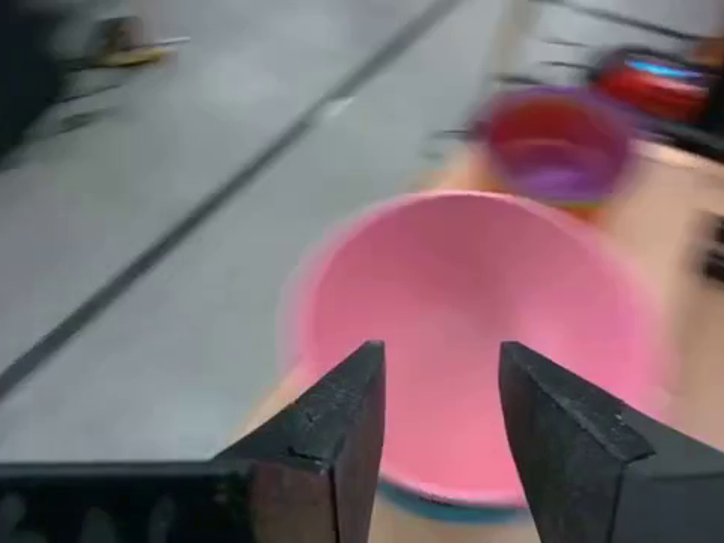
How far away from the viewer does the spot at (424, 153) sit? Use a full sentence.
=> The distance from the camera to the spot at (424, 153) is 186.7 centimetres.
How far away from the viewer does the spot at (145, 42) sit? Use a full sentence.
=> The distance from the camera to the spot at (145, 42) is 243.0 centimetres.
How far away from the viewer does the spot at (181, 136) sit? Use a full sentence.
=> The distance from the camera to the spot at (181, 136) is 201.0 centimetres.
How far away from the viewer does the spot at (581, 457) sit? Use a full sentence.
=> The distance from the camera to the spot at (581, 457) is 6.5 centimetres.
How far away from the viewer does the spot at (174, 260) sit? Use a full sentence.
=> The distance from the camera to the spot at (174, 260) is 165.5 centimetres.
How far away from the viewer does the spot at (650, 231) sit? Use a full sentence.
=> The distance from the camera to the spot at (650, 231) is 50.7 centimetres.
